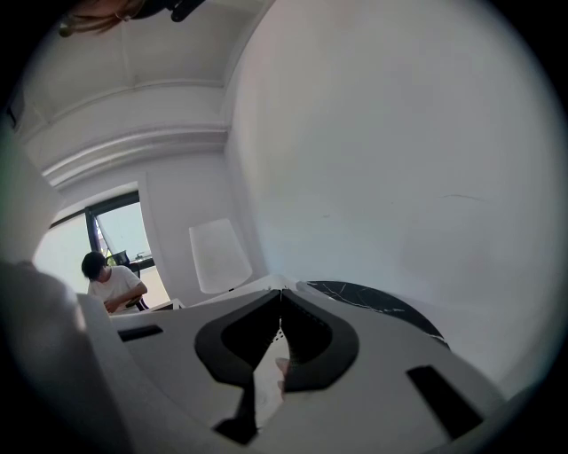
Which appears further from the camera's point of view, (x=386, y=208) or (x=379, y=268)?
(x=379, y=268)

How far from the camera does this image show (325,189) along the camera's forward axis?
1.663 ft

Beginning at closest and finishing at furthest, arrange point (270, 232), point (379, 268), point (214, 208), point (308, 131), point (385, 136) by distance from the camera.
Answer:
point (385, 136), point (379, 268), point (308, 131), point (270, 232), point (214, 208)

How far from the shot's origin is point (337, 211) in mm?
488

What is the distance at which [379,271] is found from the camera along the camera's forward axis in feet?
1.31

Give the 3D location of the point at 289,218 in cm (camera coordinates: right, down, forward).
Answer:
(3.0, -3.7, 74.4)

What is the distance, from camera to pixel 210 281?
30.3 cm

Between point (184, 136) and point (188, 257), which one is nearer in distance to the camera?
point (184, 136)

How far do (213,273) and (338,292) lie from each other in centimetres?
45.8

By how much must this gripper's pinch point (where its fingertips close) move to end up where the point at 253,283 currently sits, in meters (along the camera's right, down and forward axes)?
(-0.068, 0.087, 0.198)

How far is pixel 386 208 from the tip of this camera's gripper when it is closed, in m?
0.41

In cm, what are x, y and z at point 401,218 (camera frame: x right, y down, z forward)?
(33.6, -1.9, 31.3)

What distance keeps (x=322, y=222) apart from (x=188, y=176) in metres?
1.55

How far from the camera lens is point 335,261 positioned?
1.822 feet

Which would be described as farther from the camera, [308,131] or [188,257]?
[188,257]

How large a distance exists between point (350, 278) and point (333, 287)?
0.08 meters

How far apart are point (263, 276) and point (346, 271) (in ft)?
3.43

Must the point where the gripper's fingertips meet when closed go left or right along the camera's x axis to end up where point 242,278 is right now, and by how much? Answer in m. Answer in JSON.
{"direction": "left", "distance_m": 0.102}

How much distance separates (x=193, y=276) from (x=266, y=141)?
152.2 centimetres

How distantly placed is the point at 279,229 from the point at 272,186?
0.27 metres

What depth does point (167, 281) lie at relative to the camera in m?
1.12

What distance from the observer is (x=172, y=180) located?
3.912 ft

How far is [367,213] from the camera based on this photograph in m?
0.40

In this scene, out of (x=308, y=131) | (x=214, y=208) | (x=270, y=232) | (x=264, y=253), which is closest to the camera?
(x=308, y=131)

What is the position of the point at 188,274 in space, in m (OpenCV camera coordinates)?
(-1.067, 0.549, 1.262)

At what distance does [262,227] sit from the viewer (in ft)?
3.52

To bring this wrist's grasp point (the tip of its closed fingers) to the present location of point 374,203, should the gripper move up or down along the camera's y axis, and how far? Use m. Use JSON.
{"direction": "up", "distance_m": 0.121}
